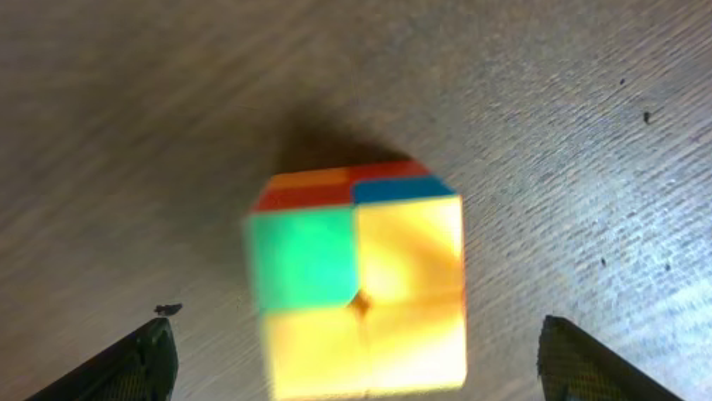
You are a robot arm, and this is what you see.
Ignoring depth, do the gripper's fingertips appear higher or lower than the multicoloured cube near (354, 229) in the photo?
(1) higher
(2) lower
2
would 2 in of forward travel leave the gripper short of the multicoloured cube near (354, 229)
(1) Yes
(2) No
2
